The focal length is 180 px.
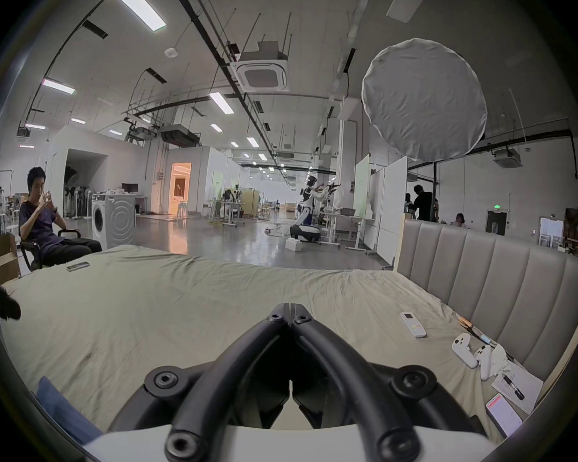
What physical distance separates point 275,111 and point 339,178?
3.919 metres

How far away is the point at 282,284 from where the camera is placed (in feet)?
2.648

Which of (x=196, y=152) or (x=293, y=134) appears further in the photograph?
(x=293, y=134)

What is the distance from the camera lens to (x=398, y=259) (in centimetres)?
101.1

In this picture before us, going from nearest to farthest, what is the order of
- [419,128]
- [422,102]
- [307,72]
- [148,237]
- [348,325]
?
[348,325], [422,102], [419,128], [148,237], [307,72]

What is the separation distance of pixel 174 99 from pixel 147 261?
22.771 feet

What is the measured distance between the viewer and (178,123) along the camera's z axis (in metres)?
5.575

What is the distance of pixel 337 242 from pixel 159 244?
157.01 inches

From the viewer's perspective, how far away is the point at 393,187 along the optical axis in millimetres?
2696

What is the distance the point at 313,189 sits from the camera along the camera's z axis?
13.195ft

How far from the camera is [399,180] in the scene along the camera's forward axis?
2.442 meters

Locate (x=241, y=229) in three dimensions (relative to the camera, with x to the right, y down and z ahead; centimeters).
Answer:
(-137.5, -3.9, 507.7)

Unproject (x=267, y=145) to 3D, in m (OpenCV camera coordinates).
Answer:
(-0.933, -3.669, 7.189)

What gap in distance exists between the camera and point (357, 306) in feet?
2.081

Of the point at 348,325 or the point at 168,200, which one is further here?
the point at 168,200

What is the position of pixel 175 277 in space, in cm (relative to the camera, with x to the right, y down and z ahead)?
(-51.8, 21.1, 70.1)

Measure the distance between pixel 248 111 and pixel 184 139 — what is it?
3.107m

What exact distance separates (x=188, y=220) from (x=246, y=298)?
603.7cm

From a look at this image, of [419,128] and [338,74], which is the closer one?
[419,128]

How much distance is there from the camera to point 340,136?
5.682 meters

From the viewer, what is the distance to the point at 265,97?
5.639 m

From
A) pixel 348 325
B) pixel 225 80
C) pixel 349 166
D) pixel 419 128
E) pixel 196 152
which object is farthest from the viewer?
pixel 196 152

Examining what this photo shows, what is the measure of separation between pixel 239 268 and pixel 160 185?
772.5 cm
